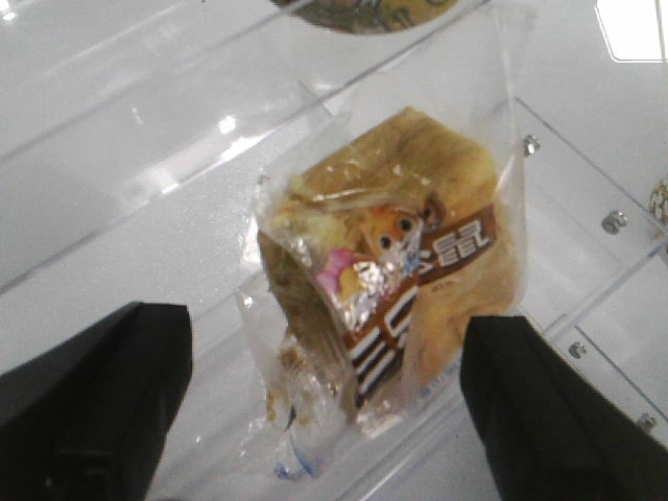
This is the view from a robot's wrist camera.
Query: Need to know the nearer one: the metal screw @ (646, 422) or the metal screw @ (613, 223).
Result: the metal screw @ (646, 422)
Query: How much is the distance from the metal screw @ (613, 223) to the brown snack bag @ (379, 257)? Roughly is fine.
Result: 262 mm
